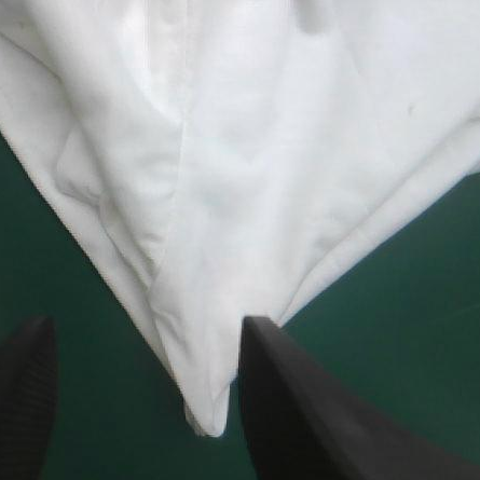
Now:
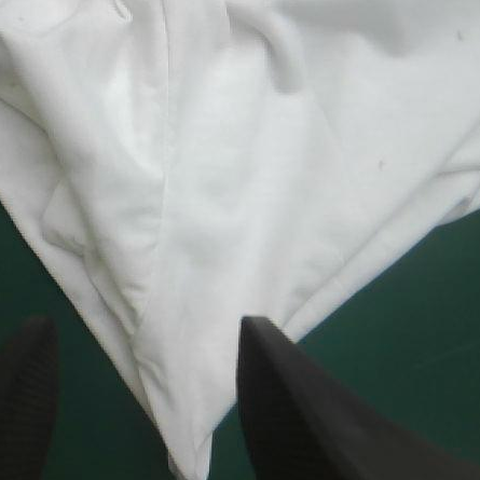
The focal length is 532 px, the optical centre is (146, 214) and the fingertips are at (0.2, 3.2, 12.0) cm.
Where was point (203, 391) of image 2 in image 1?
[221, 342]
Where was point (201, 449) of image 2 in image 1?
[218, 400]
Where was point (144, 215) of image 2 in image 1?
[160, 162]
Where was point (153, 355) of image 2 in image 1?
[170, 306]
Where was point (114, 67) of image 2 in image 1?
[129, 0]
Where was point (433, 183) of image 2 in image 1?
[465, 130]
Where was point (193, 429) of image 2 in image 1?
[211, 380]
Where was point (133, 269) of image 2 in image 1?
[149, 218]
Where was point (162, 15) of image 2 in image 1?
out of view
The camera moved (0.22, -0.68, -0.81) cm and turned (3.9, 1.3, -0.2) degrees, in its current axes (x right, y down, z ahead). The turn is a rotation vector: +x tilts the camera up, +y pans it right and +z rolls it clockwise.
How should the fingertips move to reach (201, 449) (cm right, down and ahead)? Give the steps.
In image 1: (218, 400)
Lens distortion: small
Corrected for the turn = (218, 400) rotated by (-3.9, -1.3, 0.2) degrees = (207, 441)
Disparity in y = 441 − 449 = -8 px, too small to triangulate
Estimated depth ≈ 24.8 cm
Right of the camera = (x − centre x) × depth / focal length = (201 − 146) × 24.8 / 532 = 2.6 cm
Down from the camera = (y − centre y) × depth / focal length = (449 − 214) × 24.8 / 532 = 11.0 cm
Offset = (right, down, depth) − fingertips = (2.6, 11.0, 24.8) − (0.2, 3.2, 12.0) = (2.4, 7.8, 12.8) cm
Would the fingertips close on that exact spot? no
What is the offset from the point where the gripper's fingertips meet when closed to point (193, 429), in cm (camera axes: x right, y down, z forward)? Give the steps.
In image 1: (211, 380)
Lens distortion: small
Corrected for the turn = (211, 380) rotated by (-3.9, -1.3, 0.2) degrees = (200, 420)
Disparity in y = 420 − 429 = -9 px, too small to triangulate
Estimated depth ≈ 24.5 cm
Right of the camera = (x − centre x) × depth / focal length = (193 − 146) × 24.5 / 532 = 2.2 cm
Down from the camera = (y − centre y) × depth / focal length = (429 − 214) × 24.5 / 532 = 9.9 cm
Offset = (right, down, depth) − fingertips = (2.2, 9.9, 24.5) − (0.2, 3.2, 12.0) = (2.0, 6.7, 12.5) cm
Would the fingertips close on that exact spot? no
